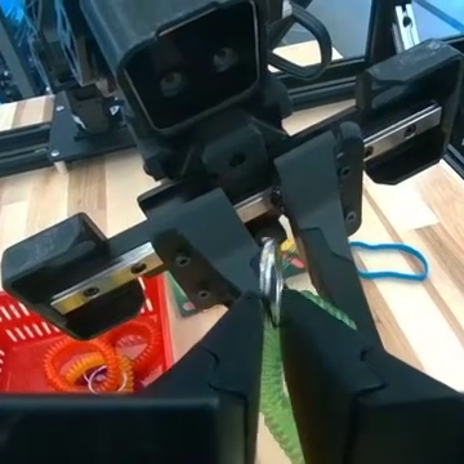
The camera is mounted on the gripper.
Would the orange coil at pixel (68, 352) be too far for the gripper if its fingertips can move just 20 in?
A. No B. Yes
A.
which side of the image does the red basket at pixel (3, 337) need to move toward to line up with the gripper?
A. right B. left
A.
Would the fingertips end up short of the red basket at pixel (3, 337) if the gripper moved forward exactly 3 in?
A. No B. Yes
B.
